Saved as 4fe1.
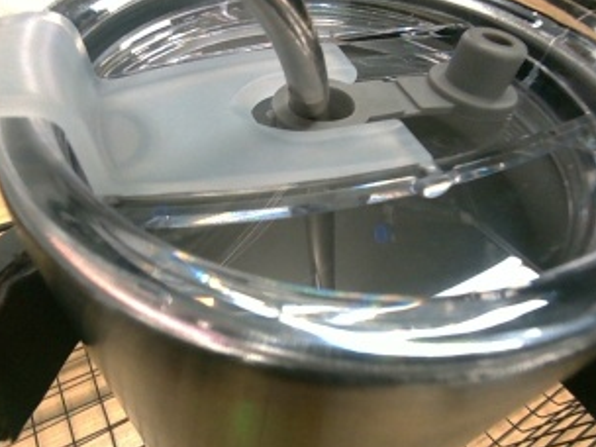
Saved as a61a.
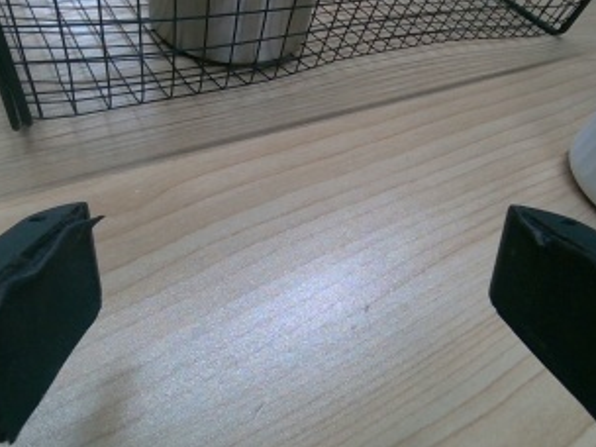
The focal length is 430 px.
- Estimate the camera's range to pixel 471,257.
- 6.7 inches
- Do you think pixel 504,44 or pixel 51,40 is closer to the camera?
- pixel 51,40
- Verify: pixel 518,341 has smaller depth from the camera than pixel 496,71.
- yes
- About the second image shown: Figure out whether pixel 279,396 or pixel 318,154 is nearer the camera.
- pixel 279,396
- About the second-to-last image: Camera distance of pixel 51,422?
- 6.5 inches
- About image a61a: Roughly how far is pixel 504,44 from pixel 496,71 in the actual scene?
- 1.7 inches
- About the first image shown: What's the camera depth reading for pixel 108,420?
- 6.7 inches
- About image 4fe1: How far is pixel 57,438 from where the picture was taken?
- 6.4 inches
